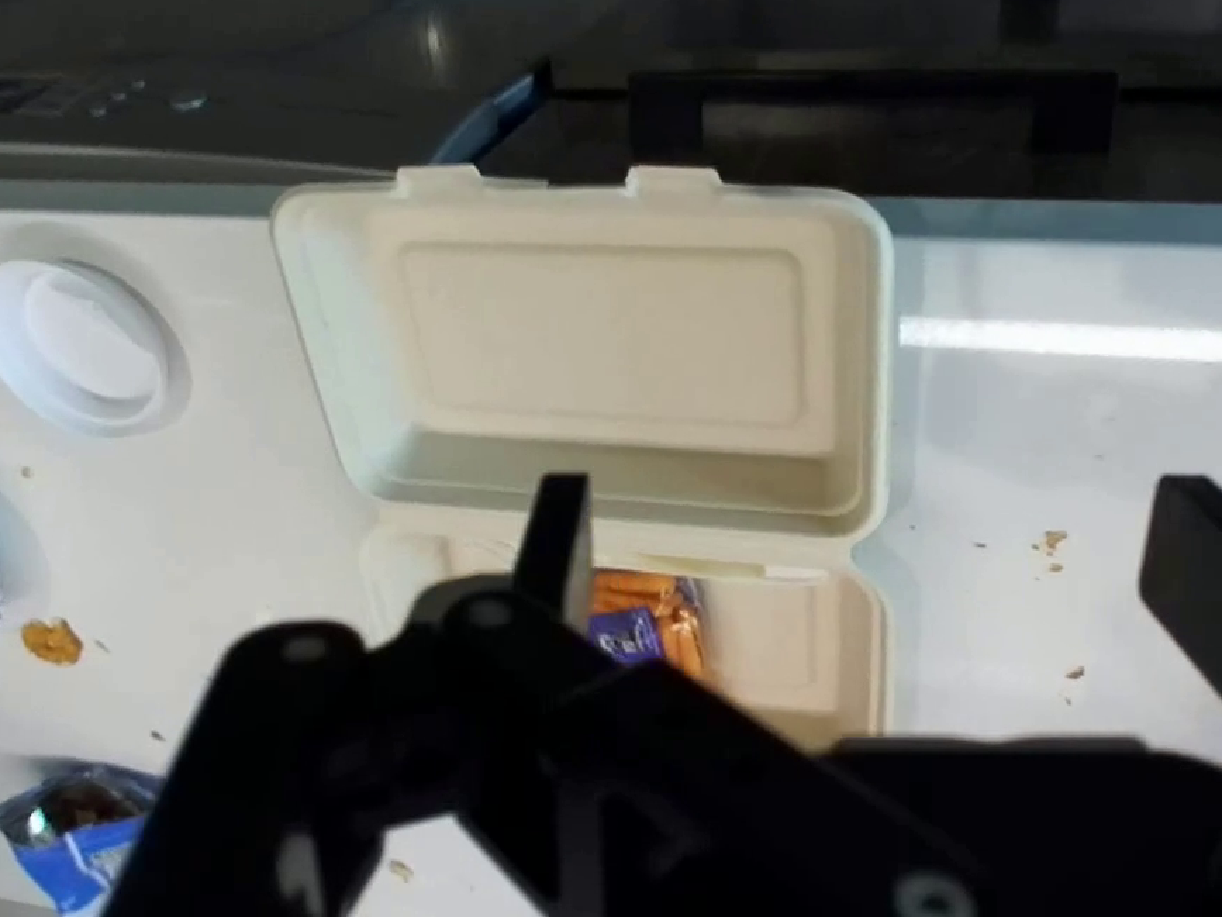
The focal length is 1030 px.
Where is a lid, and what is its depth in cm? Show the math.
Pixel: (627, 334)
Opposite edges: (300, 324), (888, 361)
Apparent size = √((888 − 300)² + (361 − 324)²) = 589 px
Physical size ≈ 22.9 cm
Depth = focal length × physical size ÷ apparent size = 1030 × 22.9 ÷ 589 = 40.0 cm
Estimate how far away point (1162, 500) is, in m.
0.156
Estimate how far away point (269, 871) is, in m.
0.080
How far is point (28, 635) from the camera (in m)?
0.632
